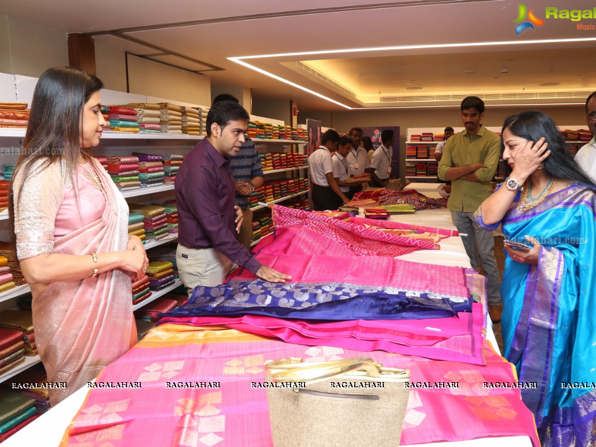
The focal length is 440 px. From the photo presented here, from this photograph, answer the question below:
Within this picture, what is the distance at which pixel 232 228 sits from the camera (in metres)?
2.59

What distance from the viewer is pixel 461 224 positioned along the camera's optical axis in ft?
12.6

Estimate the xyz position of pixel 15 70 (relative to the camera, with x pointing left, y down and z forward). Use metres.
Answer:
(2.11, -1.15, 3.38)

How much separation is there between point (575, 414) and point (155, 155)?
346 cm

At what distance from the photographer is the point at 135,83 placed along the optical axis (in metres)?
4.78

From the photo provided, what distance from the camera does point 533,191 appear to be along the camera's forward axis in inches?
73.6

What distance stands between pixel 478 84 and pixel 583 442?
10294 millimetres

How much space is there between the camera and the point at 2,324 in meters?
2.62

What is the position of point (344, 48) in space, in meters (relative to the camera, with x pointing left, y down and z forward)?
(-0.47, -1.76, 4.44)

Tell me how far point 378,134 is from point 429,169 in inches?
93.9

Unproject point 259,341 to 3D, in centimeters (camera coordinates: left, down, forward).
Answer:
(13, 41, 154)

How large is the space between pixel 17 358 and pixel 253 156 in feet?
7.96

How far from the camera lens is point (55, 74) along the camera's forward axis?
143 centimetres

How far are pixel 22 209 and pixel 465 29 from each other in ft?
11.9

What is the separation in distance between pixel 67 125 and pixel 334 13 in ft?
7.90

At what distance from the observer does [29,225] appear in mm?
1334

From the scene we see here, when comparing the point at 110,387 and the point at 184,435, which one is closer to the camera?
the point at 184,435

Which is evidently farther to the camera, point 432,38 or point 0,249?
point 432,38

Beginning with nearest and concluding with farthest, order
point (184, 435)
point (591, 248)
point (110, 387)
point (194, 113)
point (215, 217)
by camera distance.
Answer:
point (184, 435)
point (110, 387)
point (591, 248)
point (215, 217)
point (194, 113)

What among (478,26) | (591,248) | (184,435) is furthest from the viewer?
(478,26)

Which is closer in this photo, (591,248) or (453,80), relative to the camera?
(591,248)

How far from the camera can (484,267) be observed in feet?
12.5

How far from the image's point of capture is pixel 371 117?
1403 cm
